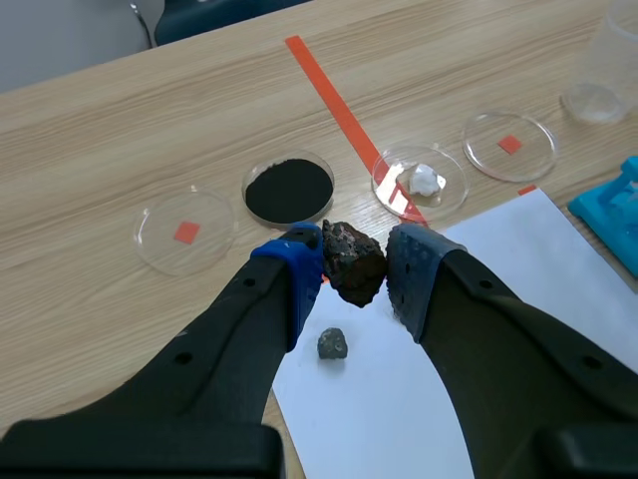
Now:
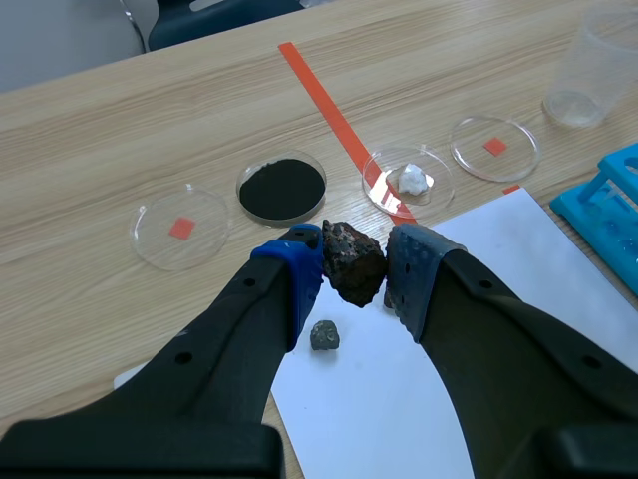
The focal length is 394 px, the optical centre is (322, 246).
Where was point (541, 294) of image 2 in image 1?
[558, 301]
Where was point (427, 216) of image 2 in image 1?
[438, 218]
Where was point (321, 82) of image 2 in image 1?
[329, 77]
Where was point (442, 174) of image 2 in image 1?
[454, 173]
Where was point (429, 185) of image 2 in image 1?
[441, 186]
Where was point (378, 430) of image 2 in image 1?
[387, 443]
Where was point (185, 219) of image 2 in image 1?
[190, 222]
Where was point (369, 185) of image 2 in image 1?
[377, 185]
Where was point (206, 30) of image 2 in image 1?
[213, 22]
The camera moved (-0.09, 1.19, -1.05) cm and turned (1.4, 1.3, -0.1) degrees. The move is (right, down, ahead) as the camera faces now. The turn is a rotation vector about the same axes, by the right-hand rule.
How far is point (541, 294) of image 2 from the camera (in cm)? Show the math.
In image 1: (558, 301)
Lens distortion: small
Corrected for the turn = (558, 301) rotated by (-1.4, -1.3, 0.1) degrees = (547, 310)
Shift in y = 310 - 294 = 16 px
Pixels from centre = 310 - 246 = 64 px
Depth = (focal length * move down - pixels from centre * move ahead) / shift = (394 * 1.19 - 64 * (-1.05)) / 16 = (468.86 - (-67.2)) / 16 = 536.06 / 16 = 33.5 cm
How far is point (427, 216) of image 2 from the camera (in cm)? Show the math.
In image 1: (438, 218)
Lens distortion: small
Corrected for the turn = (438, 218) rotated by (-1.4, -1.3, 0.1) degrees = (428, 228)
Shift in y = 228 - 216 = 12 px
Pixels from centre = 228 - 246 = -18 px
Depth = (focal length * move down - pixels from centre * move ahead) / shift = (394 * 1.19 - (-18) * (-1.05)) / 12 = (468.86 - 18.9) / 12 = 449.96 / 12 = 37.5 cm
